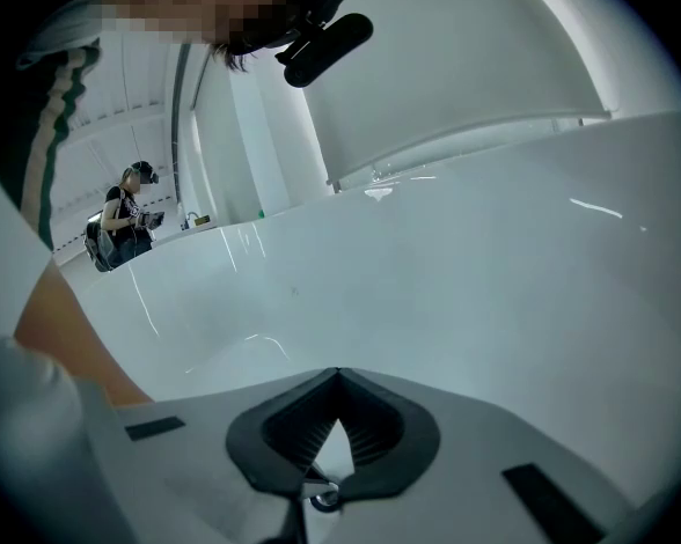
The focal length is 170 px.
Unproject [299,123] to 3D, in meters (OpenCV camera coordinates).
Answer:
(-0.137, -0.493, 0.479)

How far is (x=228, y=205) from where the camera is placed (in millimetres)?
1252

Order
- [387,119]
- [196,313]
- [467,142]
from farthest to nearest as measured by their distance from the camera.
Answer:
1. [196,313]
2. [387,119]
3. [467,142]

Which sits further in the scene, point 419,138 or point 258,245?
point 258,245

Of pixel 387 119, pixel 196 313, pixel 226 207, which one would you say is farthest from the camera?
pixel 226 207

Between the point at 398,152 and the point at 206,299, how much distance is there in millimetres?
844

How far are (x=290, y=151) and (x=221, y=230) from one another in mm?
437

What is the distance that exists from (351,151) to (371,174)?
0.095 m

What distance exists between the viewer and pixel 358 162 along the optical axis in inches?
18.73

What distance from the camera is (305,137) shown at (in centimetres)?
49.8

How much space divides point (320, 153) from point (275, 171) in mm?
174

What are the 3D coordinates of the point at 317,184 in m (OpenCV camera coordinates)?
(-0.074, -0.288, 0.544)

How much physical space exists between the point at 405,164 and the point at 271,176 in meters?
0.401

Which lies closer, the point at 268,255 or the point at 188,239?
the point at 268,255

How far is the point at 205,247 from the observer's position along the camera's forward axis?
0.639m

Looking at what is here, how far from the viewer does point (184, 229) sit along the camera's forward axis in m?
0.943

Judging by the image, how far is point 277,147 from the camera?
44.6 cm

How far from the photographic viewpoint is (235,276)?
62.3 centimetres

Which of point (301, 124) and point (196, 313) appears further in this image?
point (196, 313)

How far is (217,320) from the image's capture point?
0.613 meters

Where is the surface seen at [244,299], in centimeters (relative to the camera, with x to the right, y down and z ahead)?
(-36.1, 10.1, 61.3)

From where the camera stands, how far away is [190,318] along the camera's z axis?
57.7 cm

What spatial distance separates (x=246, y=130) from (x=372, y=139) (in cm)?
45.8
